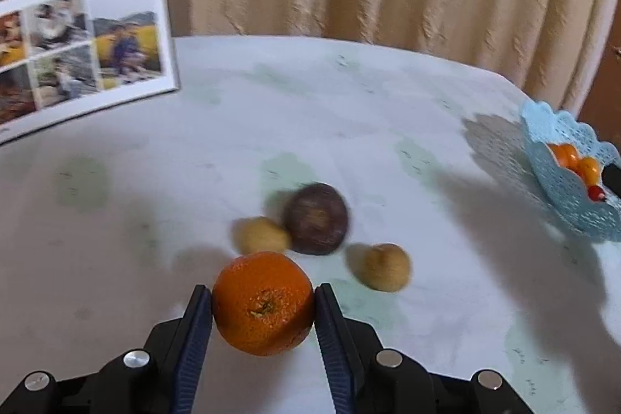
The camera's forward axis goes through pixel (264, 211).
Estimate the camera-relative 3D coordinates of the photo collage card. Units: centimeters. Axes: x right, y down, z forward. Answer: (-20.3, -14.9, 26.4)
